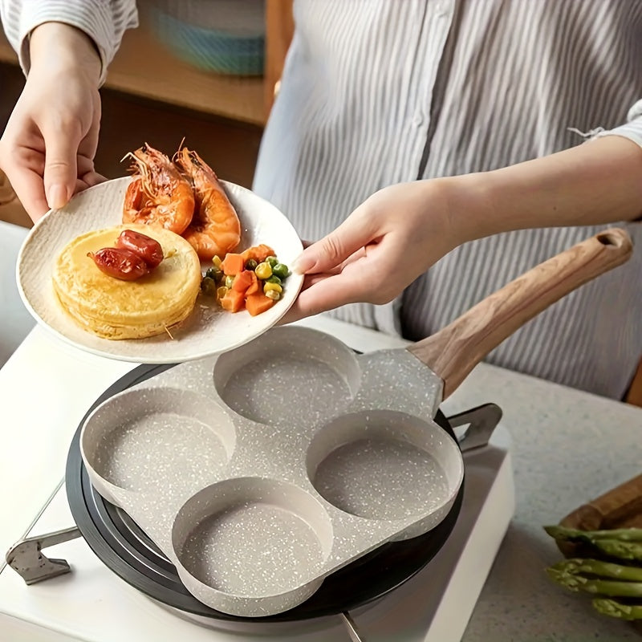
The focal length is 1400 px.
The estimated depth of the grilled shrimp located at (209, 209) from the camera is 977mm.
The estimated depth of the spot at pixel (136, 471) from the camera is 877mm.
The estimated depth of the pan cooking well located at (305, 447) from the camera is 882mm.
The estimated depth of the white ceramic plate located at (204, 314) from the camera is 916mm.
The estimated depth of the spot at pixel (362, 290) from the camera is 892mm.
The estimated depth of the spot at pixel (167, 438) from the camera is 900mm.
